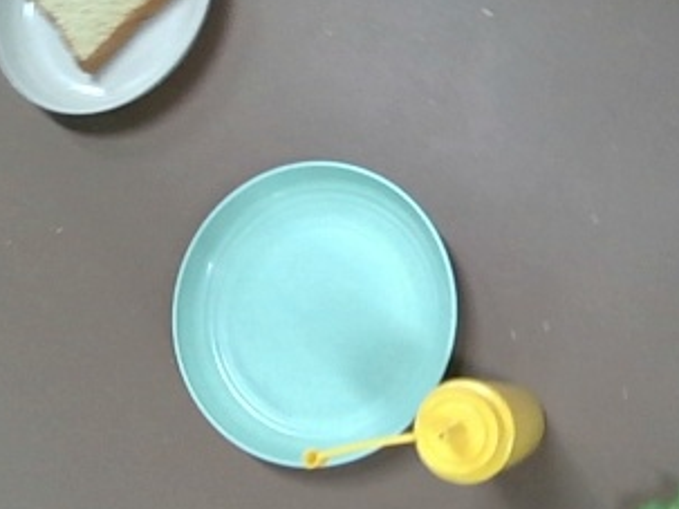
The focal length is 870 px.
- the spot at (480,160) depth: 57 centimeters.
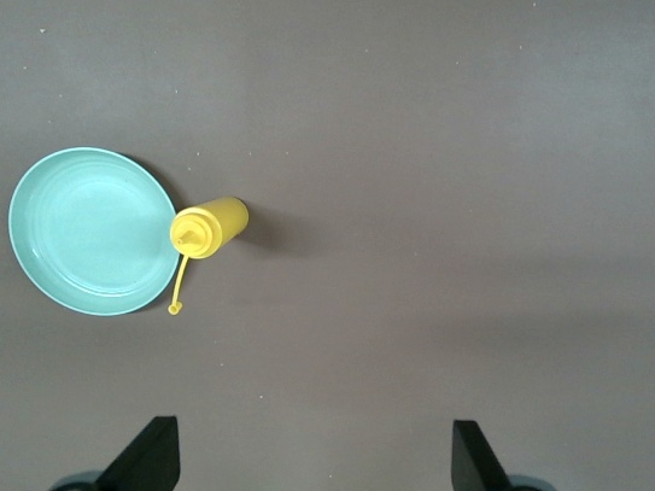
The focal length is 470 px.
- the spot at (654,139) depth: 53 centimeters.
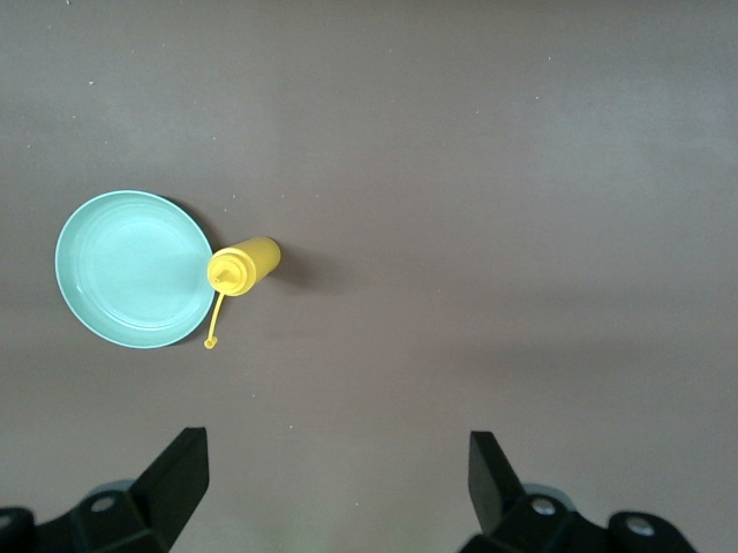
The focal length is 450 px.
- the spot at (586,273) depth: 57 centimeters.
